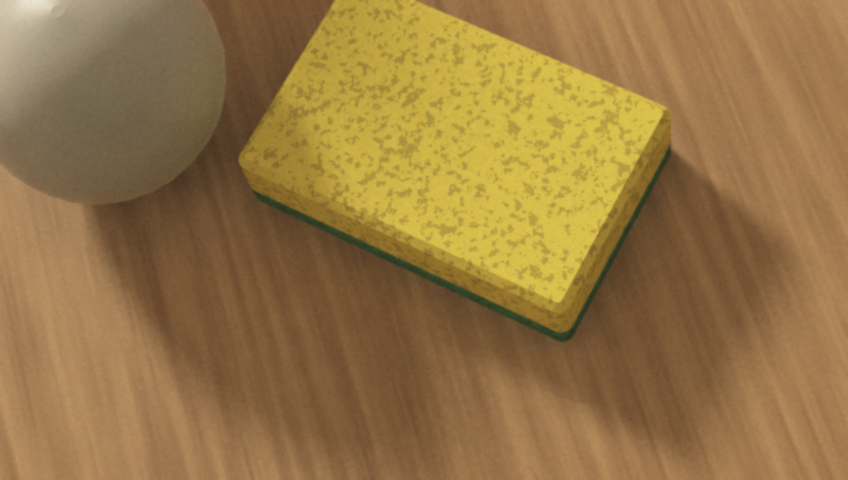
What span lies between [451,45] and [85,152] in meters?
0.098

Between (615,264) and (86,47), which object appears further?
(615,264)

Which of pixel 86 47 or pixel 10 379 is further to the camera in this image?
pixel 10 379

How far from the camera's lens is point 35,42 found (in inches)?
18.20

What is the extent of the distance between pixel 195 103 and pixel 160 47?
0.058ft

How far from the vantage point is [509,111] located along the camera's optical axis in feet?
1.596

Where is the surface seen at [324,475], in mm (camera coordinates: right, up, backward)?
(-25, -59, -481)

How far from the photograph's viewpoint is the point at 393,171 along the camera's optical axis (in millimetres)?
484

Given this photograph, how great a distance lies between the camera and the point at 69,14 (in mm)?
463

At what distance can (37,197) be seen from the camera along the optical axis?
1.707 ft

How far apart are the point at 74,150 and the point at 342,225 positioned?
7.1 cm

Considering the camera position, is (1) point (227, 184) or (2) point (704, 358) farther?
(1) point (227, 184)

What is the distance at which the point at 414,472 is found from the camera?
47.8 centimetres

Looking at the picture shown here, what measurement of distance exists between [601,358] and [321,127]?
0.303 feet

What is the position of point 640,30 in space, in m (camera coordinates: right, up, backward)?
(0.058, 0.057, -0.518)

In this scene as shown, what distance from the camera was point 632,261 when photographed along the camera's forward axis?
49.3 cm

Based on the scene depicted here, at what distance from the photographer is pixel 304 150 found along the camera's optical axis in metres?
0.489

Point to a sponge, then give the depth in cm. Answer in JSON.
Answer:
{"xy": [460, 158], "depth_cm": 48.3}
